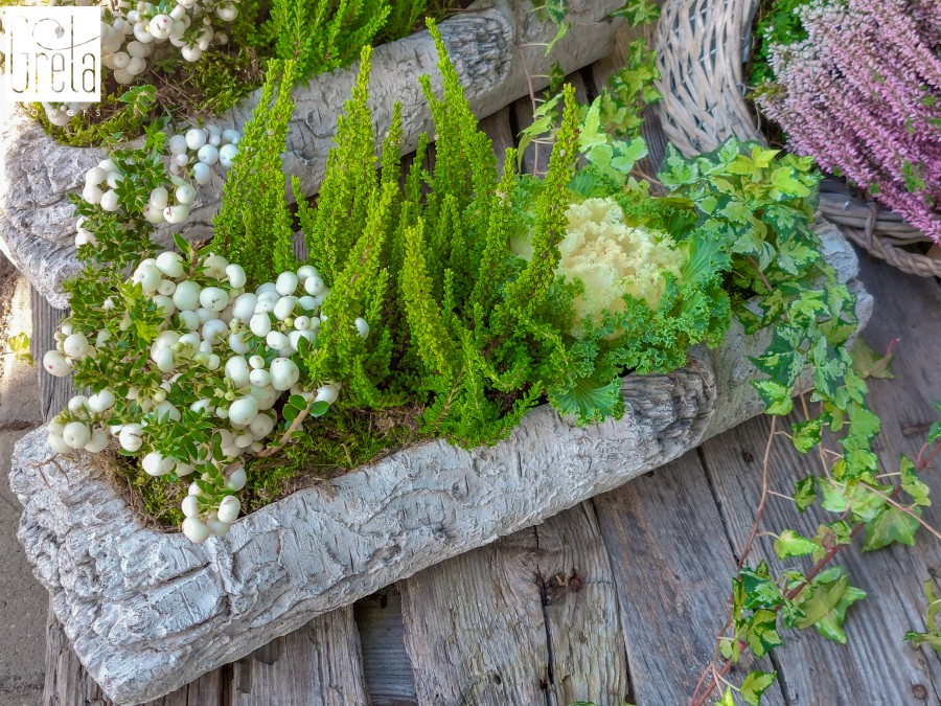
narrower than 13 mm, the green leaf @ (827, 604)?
nope
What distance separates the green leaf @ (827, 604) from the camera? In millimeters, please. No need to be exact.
520
